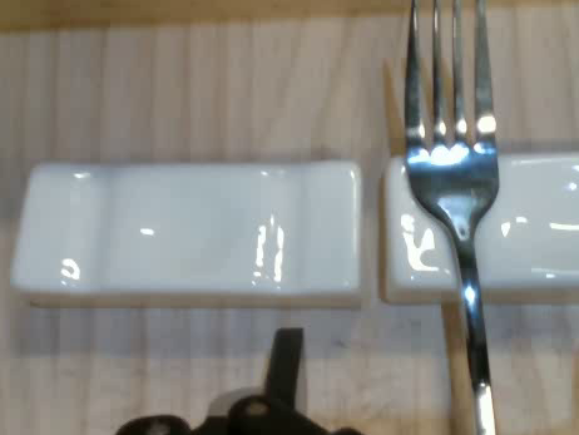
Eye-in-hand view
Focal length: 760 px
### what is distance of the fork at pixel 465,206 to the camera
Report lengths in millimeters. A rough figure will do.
216

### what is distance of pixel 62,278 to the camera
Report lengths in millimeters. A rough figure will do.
231

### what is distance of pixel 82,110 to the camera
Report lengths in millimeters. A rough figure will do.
261

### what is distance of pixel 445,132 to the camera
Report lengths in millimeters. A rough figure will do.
222

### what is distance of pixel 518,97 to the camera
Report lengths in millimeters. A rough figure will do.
243

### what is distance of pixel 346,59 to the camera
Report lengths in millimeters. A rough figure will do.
253

